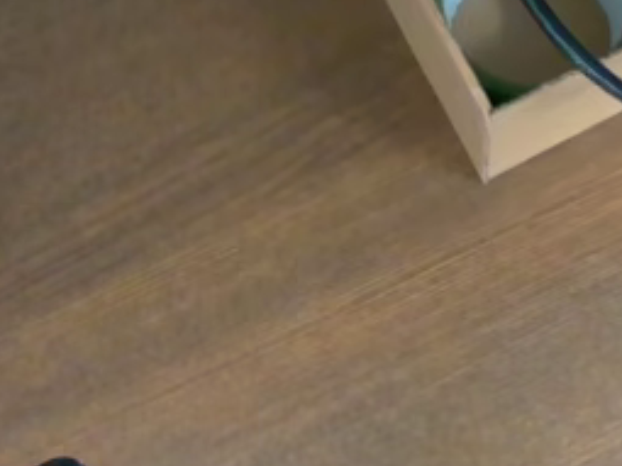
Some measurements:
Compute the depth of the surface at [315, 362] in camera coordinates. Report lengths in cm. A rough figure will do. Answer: It's 36 centimetres away.
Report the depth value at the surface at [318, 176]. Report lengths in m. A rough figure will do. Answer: It's roughly 0.37 metres from the lens.
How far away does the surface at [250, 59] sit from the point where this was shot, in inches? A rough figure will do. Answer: It's roughly 15 inches from the lens.
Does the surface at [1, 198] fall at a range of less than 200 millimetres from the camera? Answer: no
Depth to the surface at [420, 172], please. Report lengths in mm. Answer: Close to 359 millimetres.
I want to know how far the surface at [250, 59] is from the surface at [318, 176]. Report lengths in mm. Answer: Roughly 65 millimetres.
